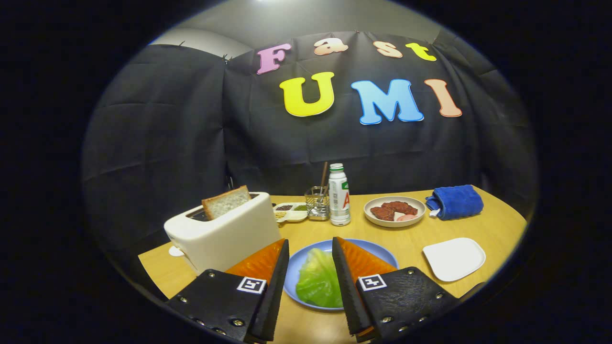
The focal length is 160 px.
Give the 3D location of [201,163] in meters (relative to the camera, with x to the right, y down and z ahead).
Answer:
(-0.635, -0.101, 0.747)

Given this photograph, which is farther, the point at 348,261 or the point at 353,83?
the point at 353,83

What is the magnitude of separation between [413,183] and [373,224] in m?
0.421

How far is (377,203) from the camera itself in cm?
53.3

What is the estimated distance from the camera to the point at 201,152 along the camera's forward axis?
0.738 metres

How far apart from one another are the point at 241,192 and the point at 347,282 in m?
0.263

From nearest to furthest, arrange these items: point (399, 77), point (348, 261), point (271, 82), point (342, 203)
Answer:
point (348, 261), point (342, 203), point (399, 77), point (271, 82)

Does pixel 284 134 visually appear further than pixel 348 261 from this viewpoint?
Yes

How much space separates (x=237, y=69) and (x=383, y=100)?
3.259 ft

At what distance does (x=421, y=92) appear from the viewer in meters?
0.547

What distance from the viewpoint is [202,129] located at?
723mm

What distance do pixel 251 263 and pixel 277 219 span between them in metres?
0.417

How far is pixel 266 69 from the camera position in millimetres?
742

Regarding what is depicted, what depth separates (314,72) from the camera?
26.88 inches

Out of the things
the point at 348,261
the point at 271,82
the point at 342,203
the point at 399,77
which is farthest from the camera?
the point at 271,82

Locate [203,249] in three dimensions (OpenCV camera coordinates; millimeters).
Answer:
(-138, 106, 147)

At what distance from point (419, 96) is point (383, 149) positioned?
1.368ft

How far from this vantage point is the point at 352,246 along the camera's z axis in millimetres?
120

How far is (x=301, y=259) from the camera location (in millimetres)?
292

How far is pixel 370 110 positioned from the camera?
0.656 metres

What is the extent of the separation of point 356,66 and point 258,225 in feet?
3.097

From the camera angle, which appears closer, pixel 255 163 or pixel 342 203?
pixel 342 203

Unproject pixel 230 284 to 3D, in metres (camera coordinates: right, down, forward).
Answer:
(-0.042, 0.065, 0.055)
